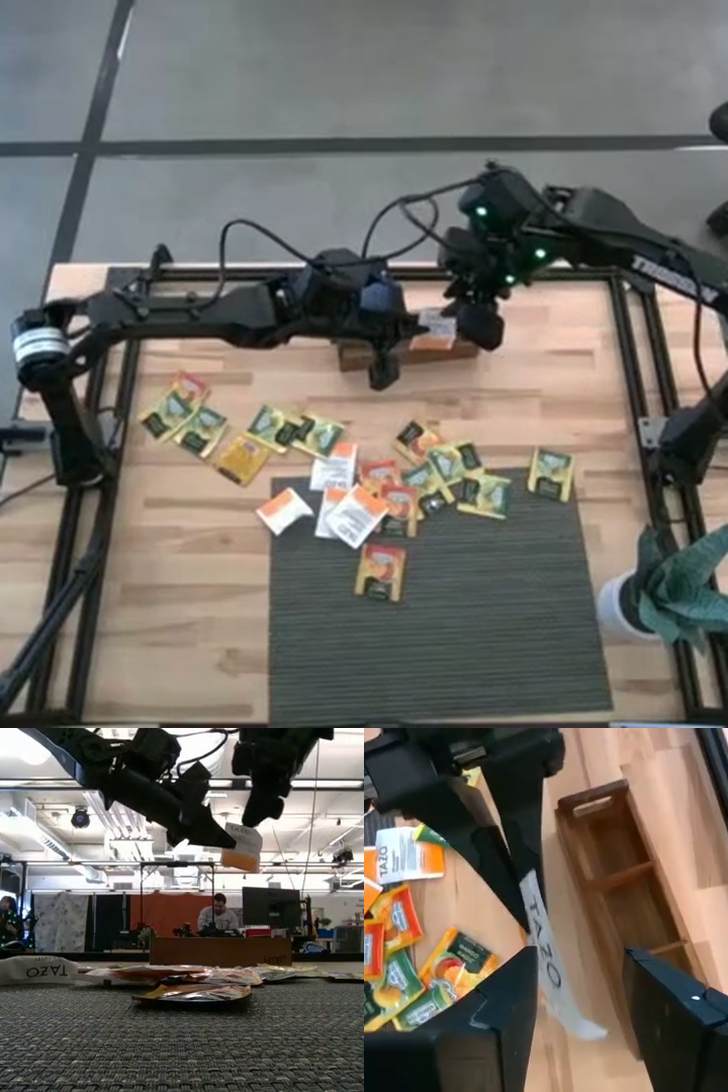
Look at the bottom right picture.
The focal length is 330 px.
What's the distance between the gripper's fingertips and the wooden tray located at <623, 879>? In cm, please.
22.6 cm.
